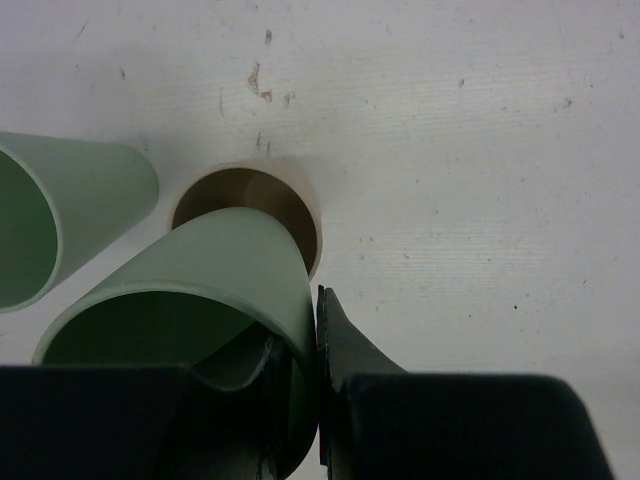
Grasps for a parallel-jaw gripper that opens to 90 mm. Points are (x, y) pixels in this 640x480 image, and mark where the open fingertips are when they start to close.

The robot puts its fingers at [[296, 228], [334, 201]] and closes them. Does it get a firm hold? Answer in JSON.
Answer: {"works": true}

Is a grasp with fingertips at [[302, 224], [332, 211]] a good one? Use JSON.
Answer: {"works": true}

